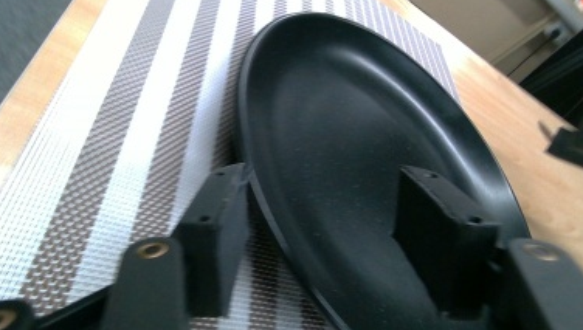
Out of the pan at (352, 118) and the spot at pixel (104, 50), closest to the camera is the spot at pixel (104, 50).
Out of the spot at pixel (467, 132) and the placemat at (120, 103), closest to the camera is the placemat at (120, 103).
Out of the spot at pixel (151, 96) and the spot at pixel (70, 208), closest to the camera is the spot at pixel (70, 208).
Out of the spot at pixel (461, 126) and the spot at pixel (36, 195), closest to the camera is the spot at pixel (36, 195).
In the real scene, the placemat at (120, 103) and the pan at (352, 118) are separated by 12.9 centimeters, point to point.
